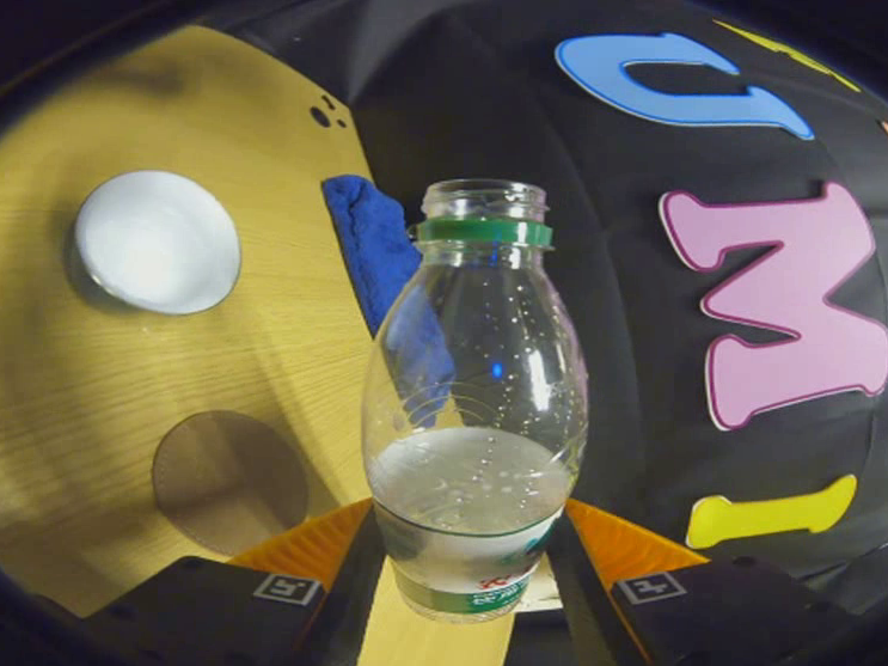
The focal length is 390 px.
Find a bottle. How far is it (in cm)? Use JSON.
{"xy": [477, 367], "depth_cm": 9.1}
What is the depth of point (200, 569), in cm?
7.4
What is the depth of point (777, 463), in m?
0.501
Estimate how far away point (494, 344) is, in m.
0.091
